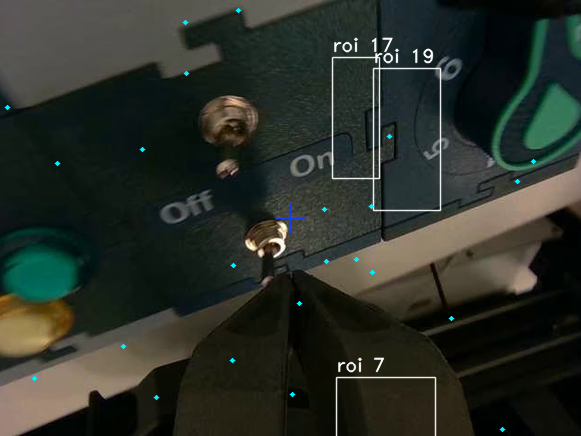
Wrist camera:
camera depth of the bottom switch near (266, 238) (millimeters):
151
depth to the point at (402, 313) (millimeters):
527
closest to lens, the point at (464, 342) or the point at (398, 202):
point at (398, 202)
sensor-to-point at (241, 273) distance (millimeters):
168
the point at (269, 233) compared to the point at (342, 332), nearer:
point at (342, 332)
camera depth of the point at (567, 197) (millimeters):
377
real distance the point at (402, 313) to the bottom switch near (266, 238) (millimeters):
424
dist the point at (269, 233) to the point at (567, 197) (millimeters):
348
